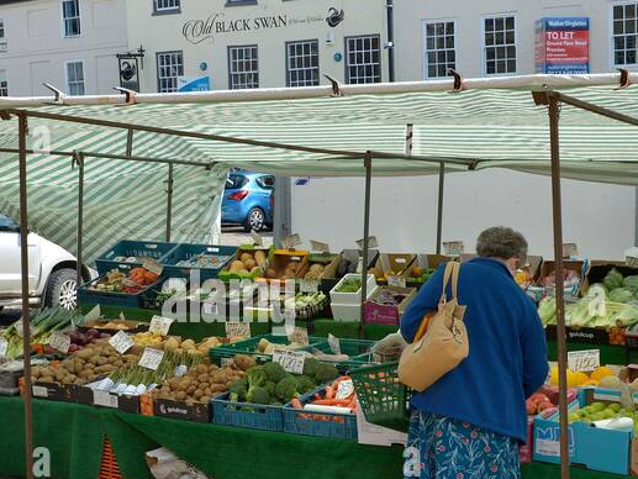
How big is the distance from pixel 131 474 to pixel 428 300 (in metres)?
2.68

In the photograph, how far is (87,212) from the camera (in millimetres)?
14494

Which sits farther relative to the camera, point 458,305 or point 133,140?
point 133,140

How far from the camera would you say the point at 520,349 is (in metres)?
6.38

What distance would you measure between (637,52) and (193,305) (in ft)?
81.7

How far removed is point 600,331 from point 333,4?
28.5 meters

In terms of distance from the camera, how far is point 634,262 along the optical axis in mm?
12984

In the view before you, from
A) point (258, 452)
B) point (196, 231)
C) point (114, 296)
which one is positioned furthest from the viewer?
point (196, 231)

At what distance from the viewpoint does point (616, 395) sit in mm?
7201

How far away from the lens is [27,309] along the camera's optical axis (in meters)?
7.69

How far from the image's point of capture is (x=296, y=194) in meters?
18.8

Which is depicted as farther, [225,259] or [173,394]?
[225,259]

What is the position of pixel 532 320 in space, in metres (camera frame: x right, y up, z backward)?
(1.01, -0.39, -6.34)

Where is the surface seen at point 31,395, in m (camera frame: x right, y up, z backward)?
(-1.82, -0.98, -8.20)

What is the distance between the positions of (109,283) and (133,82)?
99.3ft

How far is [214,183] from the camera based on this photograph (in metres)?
15.1

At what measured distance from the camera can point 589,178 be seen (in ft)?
41.6

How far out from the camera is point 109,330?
34.5 ft

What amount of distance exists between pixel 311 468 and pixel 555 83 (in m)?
2.72

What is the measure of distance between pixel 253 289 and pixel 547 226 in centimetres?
549

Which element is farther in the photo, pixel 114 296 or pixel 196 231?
pixel 196 231

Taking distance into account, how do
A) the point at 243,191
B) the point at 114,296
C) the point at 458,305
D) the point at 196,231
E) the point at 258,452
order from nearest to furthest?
1. the point at 458,305
2. the point at 258,452
3. the point at 114,296
4. the point at 196,231
5. the point at 243,191

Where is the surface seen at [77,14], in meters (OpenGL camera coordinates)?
(-8.22, 7.62, -45.09)
